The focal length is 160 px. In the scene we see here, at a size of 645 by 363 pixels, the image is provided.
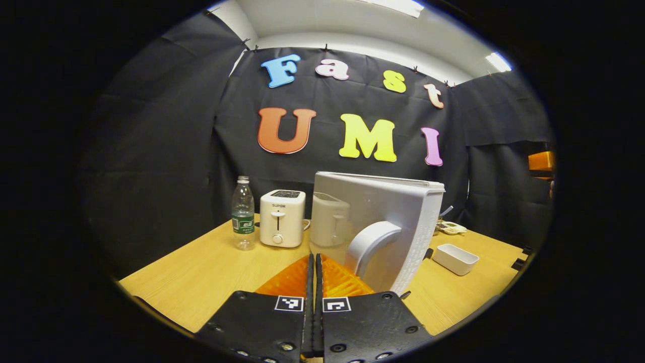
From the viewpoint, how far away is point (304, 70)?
0.759 m

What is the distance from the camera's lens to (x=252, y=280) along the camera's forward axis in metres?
0.240

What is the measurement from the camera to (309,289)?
0.078 m

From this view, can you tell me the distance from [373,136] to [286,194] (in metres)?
0.610

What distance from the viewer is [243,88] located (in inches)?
27.13

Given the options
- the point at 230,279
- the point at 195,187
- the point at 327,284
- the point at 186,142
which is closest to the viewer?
the point at 327,284

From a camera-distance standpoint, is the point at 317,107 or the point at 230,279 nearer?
the point at 230,279

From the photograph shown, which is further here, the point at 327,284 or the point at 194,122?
the point at 194,122

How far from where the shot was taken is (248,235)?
1.177 feet

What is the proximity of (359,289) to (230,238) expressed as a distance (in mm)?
453

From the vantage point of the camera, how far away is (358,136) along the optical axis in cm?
80.8

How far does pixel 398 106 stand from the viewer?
2.669 ft

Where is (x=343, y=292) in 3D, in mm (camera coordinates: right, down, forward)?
(14, 73, 74)

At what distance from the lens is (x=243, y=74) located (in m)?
0.679

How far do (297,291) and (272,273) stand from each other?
0.862 ft

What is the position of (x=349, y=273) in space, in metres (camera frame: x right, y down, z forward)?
(0.022, 0.073, 0.098)

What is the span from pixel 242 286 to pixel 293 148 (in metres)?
0.683
